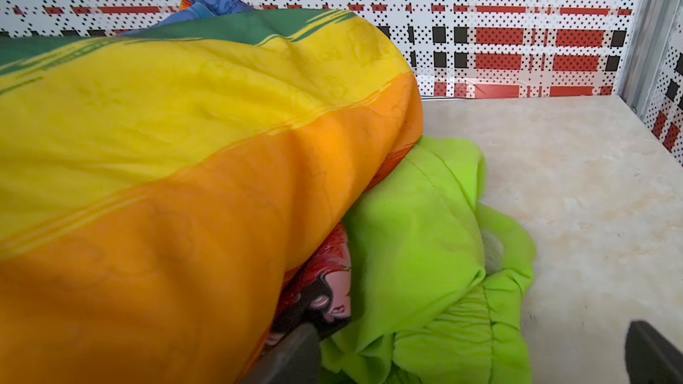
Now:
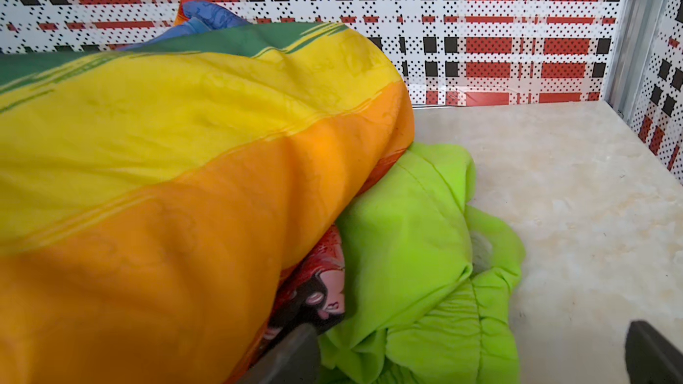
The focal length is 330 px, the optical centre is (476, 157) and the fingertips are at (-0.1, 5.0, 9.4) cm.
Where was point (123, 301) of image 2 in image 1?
[108, 314]
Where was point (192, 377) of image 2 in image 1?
out of view
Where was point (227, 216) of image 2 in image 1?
[226, 216]
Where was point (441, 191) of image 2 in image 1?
[452, 189]
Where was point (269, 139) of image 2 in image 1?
[273, 133]
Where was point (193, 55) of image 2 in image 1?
[193, 41]
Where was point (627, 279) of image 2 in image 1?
[642, 283]
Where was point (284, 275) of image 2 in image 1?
[287, 277]
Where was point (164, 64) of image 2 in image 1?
[162, 51]
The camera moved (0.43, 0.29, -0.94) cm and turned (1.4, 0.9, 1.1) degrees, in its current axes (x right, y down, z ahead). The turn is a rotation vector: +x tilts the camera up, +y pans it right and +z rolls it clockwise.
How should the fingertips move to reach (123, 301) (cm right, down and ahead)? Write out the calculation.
Same point in image 1: (108, 314)
Lens distortion: small
Corrected for the turn = (108, 314) rotated by (-1.4, -0.9, -1.1) degrees = (95, 334)
Shift in y = 334 - 301 = 33 px
Pixels from centre = 334 - 157 = 177 px
Depth = (focal length * move down - pixels from centre * move ahead) / shift = (330 * 0.29 - 177 * (-0.94)) / 33 = (95.7 - (-166.38)) / 33 = 262.08 / 33 = 7.9 cm
Right of the camera: about -8.5 cm
Down from the camera: about 3.2 cm
From the fingertips = (right, down, depth) - fingertips = (-8.5, 3.2, 7.9) - (-0.1, 5.0, 9.4) = (-8.4, -1.8, -1.5) cm
Between the fingers? no
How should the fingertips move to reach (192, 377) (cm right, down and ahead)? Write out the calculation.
Same point in image 1: out of view, so can't triangulate
Depth: about 8.7 cm
Right of the camera: about -7.5 cm
Down from the camera: about 5.5 cm
From the fingertips = (right, down, depth) - fingertips = (-7.5, 5.5, 8.7) - (-0.1, 5.0, 9.4) = (-7.4, 0.5, -0.7) cm
Between the fingers? no
